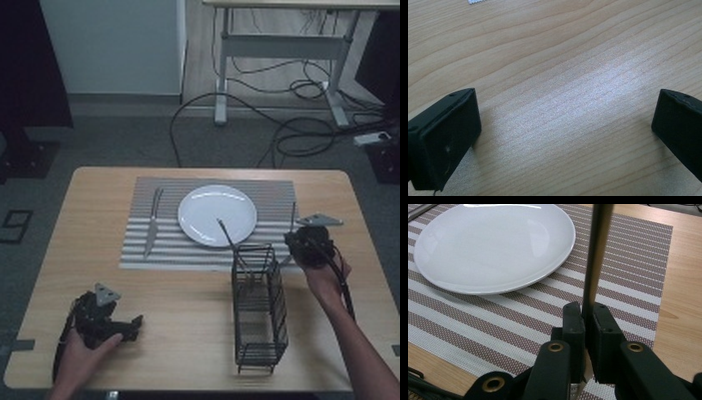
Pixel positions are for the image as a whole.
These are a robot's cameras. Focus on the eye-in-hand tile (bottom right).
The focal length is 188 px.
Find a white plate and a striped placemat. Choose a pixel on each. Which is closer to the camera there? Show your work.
White plate: pixel (493, 246), depth ~ 25.0 cm
Striped placemat: pixel (626, 281), depth ~ 22.2 cm
Depths: 22.2 < 25.0
Closer: striped placemat
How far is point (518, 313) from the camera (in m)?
0.196
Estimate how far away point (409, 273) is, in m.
0.228
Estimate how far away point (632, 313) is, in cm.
19.7
